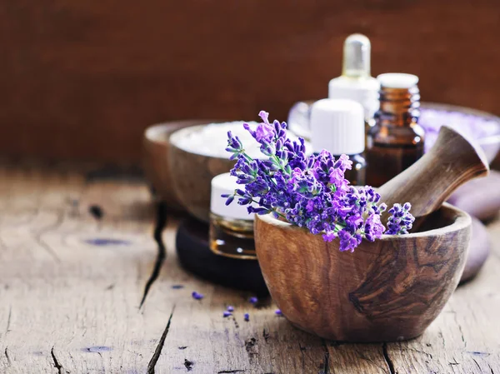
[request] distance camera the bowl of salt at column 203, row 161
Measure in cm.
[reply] 79.2
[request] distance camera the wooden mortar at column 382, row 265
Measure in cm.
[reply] 63.9
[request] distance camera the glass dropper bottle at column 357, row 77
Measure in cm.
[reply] 81.3
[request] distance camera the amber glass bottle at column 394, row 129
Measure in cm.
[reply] 74.7
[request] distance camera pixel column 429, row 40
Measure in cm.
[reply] 106.6
